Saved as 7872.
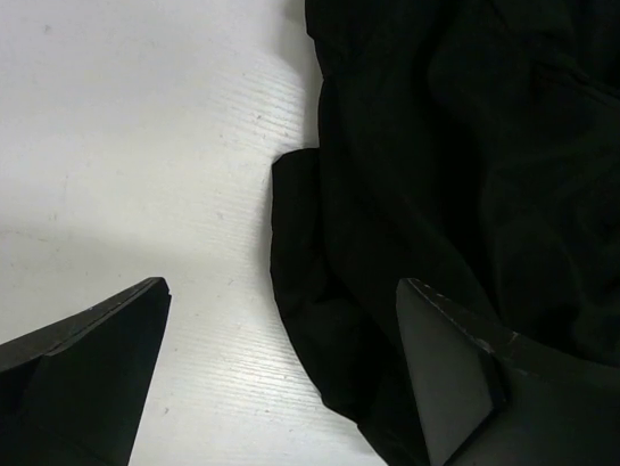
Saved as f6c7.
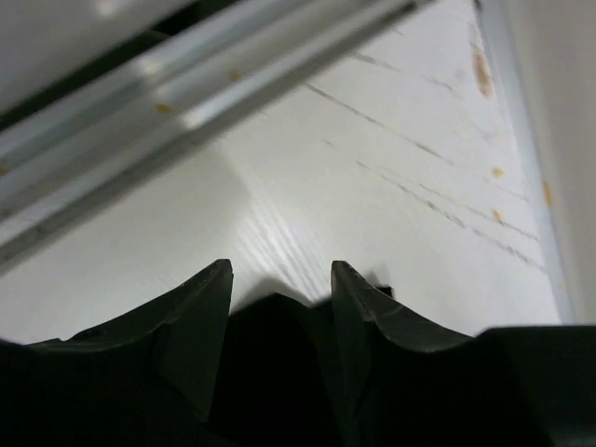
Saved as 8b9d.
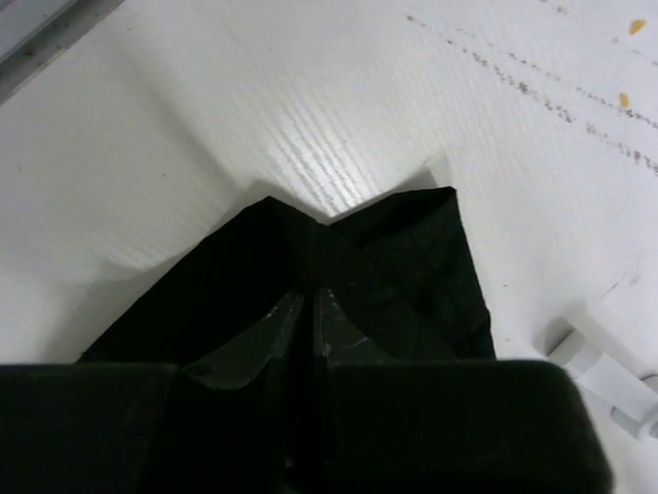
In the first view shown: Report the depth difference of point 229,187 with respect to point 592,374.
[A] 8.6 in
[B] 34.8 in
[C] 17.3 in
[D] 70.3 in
A
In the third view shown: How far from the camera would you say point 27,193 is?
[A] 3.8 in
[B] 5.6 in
B
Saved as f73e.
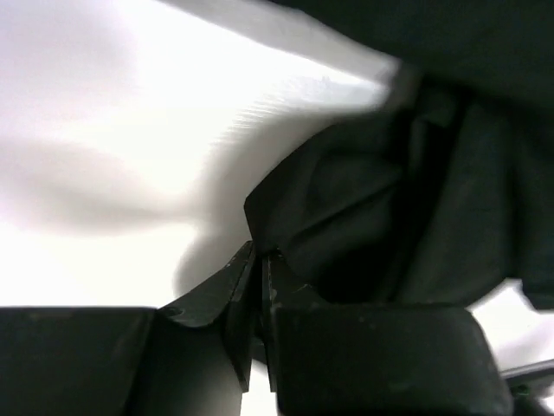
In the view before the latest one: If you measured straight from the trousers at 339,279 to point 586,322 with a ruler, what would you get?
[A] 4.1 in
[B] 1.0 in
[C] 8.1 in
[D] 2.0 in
C
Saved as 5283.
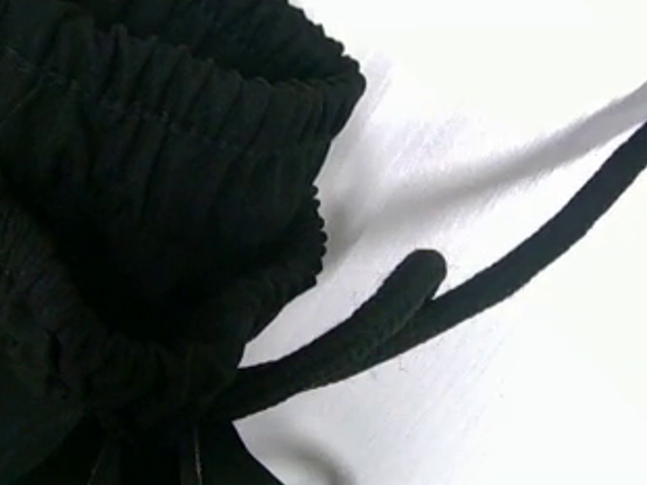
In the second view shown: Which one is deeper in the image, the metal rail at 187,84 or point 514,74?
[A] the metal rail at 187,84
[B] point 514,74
B
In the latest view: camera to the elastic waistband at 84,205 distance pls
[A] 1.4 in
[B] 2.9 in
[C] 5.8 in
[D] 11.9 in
C
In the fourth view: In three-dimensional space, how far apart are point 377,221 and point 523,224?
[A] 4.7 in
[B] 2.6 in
A
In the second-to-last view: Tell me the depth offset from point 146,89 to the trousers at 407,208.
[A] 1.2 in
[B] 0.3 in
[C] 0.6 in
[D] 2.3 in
D
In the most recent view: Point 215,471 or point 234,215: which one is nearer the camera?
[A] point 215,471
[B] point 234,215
A
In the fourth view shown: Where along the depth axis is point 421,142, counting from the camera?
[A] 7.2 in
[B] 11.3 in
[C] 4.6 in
A
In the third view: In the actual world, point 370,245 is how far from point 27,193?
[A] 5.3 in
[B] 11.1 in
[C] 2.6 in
A
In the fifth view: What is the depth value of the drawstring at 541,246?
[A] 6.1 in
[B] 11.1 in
A
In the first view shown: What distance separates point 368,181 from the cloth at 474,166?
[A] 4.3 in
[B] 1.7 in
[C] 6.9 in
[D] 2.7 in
D
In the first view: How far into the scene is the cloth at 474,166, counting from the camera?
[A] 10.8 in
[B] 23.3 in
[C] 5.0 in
A
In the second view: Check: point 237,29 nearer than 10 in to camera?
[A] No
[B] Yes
B
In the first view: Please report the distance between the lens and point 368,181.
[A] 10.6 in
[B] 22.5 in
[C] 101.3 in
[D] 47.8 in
A
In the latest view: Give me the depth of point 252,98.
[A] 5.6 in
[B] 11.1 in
A
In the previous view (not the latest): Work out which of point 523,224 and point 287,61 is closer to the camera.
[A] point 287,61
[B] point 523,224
A
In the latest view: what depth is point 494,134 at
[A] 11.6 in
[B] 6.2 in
B
